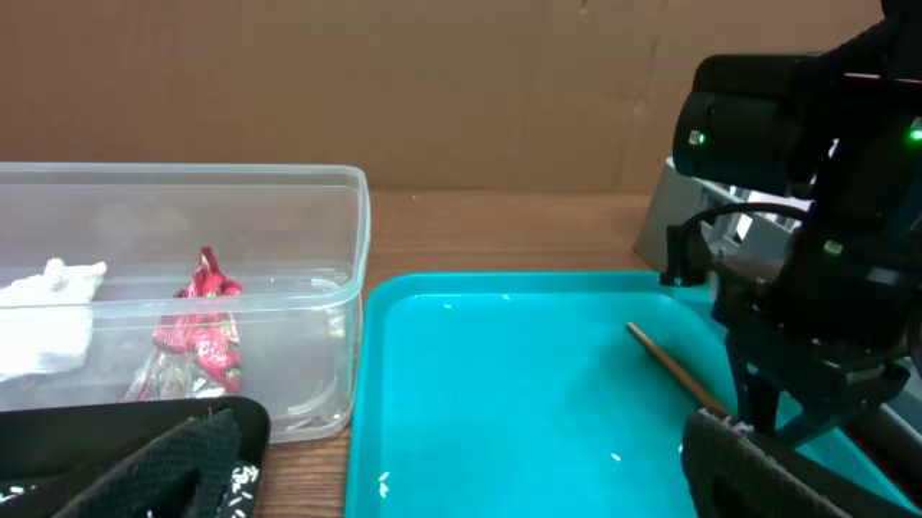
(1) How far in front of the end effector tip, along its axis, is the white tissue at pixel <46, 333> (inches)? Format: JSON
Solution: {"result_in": 4.1}
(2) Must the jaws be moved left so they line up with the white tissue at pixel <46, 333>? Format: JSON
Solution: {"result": true}
